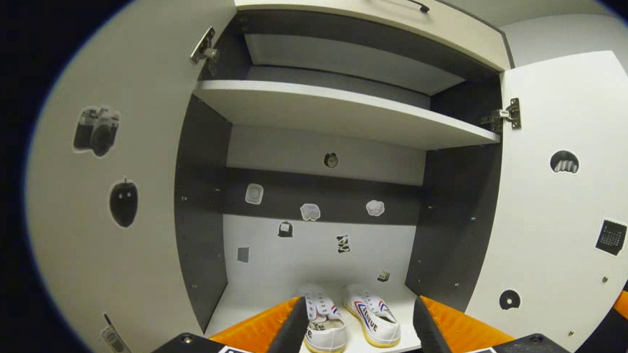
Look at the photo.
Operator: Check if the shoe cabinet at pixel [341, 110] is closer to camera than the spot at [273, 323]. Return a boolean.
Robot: false
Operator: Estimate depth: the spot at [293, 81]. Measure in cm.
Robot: about 51.4 centimetres
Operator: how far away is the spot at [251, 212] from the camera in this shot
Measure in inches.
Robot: about 20.6 inches
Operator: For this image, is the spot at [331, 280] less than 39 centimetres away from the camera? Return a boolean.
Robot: false
